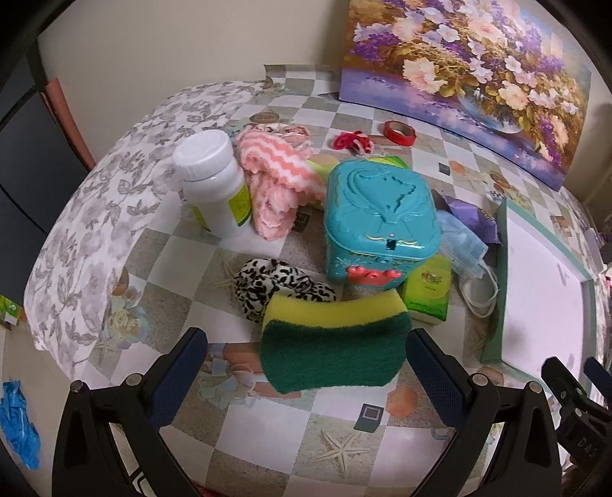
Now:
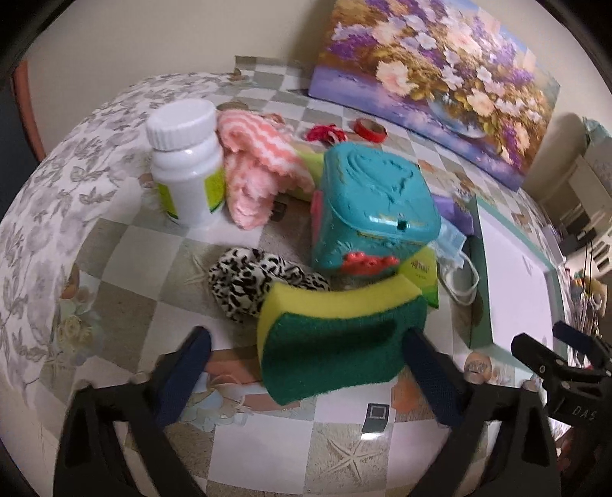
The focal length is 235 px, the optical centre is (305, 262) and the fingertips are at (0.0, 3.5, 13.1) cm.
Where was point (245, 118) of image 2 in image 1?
[261, 141]
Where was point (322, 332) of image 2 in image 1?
[307, 338]
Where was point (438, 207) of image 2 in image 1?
[460, 215]
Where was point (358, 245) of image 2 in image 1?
[355, 261]
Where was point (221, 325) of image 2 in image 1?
[242, 323]
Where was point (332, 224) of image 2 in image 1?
[330, 242]
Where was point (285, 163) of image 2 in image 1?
[301, 180]
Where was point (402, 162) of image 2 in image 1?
[406, 176]
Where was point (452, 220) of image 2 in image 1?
[476, 227]
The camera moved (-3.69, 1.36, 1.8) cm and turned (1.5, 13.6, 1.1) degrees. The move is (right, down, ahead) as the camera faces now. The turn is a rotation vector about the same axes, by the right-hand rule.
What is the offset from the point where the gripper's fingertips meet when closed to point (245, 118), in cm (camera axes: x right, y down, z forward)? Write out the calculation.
Same point in image 1: (261, 141)
Lens distortion: too large to triangulate
Estimated depth ≈ 16.1 cm
Right of the camera ≈ -4.8 cm
Down from the camera ≈ -11.8 cm
Offset = (right, down, depth) - fingertips = (-4.8, -11.8, 16.1) - (0.0, 3.5, 13.1) = (-4.8, -15.3, 3.0) cm
Is that point where the fingertips would close? no
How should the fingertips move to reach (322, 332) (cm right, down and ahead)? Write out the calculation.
Same point in image 1: (307, 338)
Lens distortion: small
Without the rotation = (307, 338) rotated by (-1.5, -13.6, -1.1) degrees = (252, 347)
Disparity in x = 252 - 322 = -70 px
Pixels from centre = 252 - 305 = -53 px
Depth = (focal length · move right - pixels from centre · move ahead) / disparity = (235 · (-3.69) - (-53) · 1.8) / (-70) = (-867.15 - (-95.4)) / (-70) = -771.75 / (-70) = 11.0 cm
Right of the camera = (x - centre x) · depth / focal length = (322 - 305) · 11.0 / 235 = 0.8 cm
Down from the camera = (y - centre y) · depth / focal length = (332 - 262) · 11.0 / 235 = 3.3 cm
Offset = (right, down, depth) - fingertips = (0.8, 3.3, 11.0) - (0.0, 3.5, 13.1) = (0.8, -0.2, -2.1) cm
Is that point where the fingertips would close? yes
